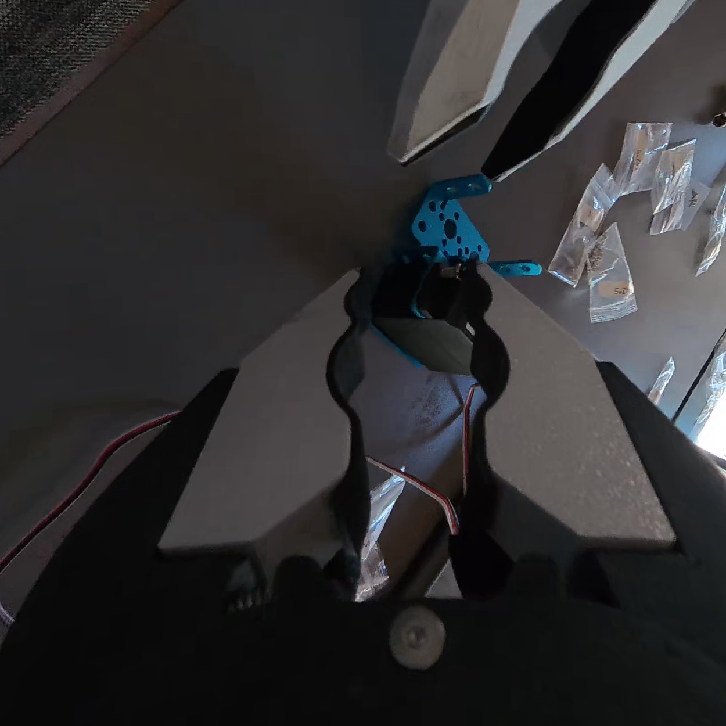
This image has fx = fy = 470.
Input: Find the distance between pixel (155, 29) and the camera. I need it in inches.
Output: ~4.3 inches
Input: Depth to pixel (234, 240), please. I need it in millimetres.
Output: ~142 millimetres
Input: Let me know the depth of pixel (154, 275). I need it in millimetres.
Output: ~135 millimetres
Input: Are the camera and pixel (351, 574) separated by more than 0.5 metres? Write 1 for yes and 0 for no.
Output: 0
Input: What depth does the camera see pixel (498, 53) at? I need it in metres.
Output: ~0.086 metres
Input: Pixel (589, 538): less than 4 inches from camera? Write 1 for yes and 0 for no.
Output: 1
